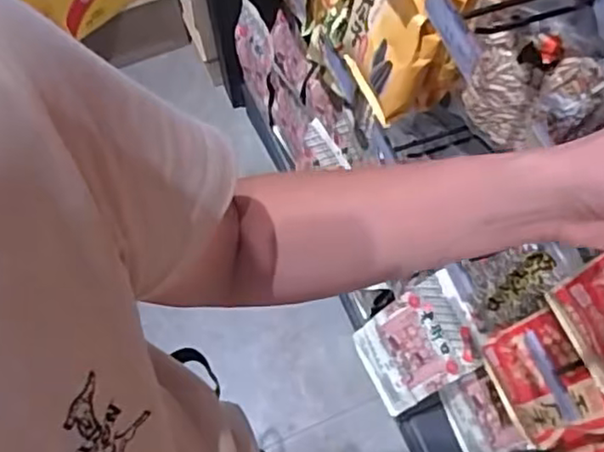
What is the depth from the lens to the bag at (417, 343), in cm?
120.2
